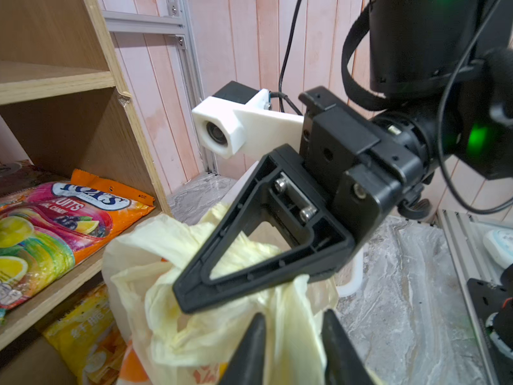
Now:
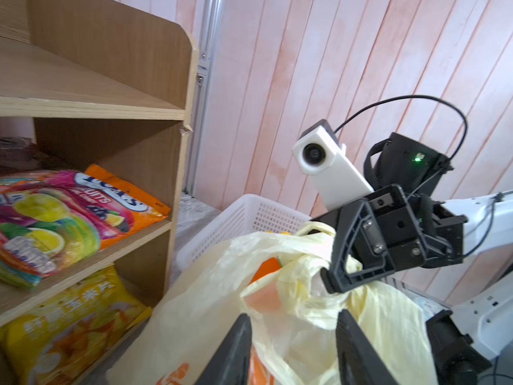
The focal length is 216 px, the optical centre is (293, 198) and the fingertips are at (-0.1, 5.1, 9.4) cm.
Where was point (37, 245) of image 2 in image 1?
out of view
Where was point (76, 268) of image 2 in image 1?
[55, 288]
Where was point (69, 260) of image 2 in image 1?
[38, 283]
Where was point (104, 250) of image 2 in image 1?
[84, 261]
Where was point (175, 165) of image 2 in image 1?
[135, 145]
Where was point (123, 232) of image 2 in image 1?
[100, 237]
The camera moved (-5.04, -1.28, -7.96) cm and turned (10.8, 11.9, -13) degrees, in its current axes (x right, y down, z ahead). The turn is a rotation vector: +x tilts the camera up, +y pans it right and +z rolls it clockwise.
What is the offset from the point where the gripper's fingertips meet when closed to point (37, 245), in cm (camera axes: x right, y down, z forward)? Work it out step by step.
In image 1: out of view, so can't triangulate
Depth by eye ≈ 18.9 cm
Right of the camera ≈ -22.5 cm
Down from the camera ≈ 3.8 cm
From the fingertips = (right, down, depth) − fingertips = (-22.5, 3.8, 18.9) − (-0.1, 5.1, 9.4) = (-22.4, -1.3, 9.5) cm
Between the fingers? no
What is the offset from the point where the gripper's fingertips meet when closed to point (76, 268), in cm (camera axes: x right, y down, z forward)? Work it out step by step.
In image 1: (55, 288)
Lens distortion: small
Without the rotation = (55, 288) rotated by (-10.8, -11.9, 13) degrees = (-143, 292)
Parallax in x = -143 − 76 = -219 px
Pixels from centre = -143 − 293 = -436 px
Depth = (focal length × move right − pixels from centre × move ahead) / parallax = (216 × (-5.04) − (-436) × (-7.96)) / (-219) = (-1088.64 − 3470.56) / (-219) = -4559.2 / (-219) = 20.8 cm
Right of the camera ≈ -20.9 cm
Down from the camera ≈ 6.3 cm
From the fingertips = (right, down, depth) − fingertips = (-20.9, 6.3, 20.8) − (-0.1, 5.1, 9.4) = (-20.8, 1.2, 11.4) cm
Between the fingers? no
